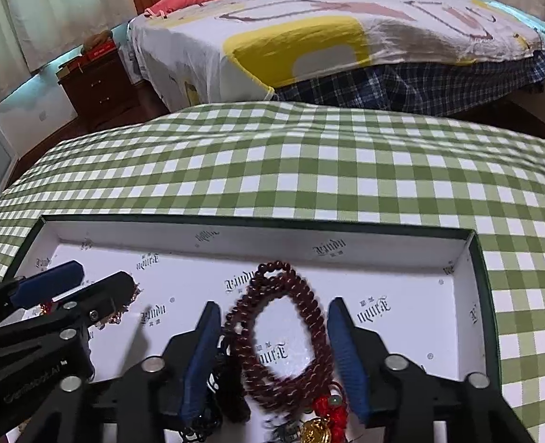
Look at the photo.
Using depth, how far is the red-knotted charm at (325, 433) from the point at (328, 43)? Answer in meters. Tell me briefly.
About 0.434 m apart.

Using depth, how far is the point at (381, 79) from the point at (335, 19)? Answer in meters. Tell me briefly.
About 0.124 m apart.

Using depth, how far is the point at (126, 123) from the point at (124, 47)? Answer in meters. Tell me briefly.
About 0.698 m apart.

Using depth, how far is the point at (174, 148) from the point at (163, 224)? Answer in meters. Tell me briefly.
About 0.130 m apart.

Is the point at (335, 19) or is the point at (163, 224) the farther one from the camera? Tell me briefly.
The point at (335, 19) is further.

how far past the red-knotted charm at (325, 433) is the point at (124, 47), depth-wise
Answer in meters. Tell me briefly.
1.586 m.

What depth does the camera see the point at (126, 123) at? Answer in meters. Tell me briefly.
1.646 m or so.

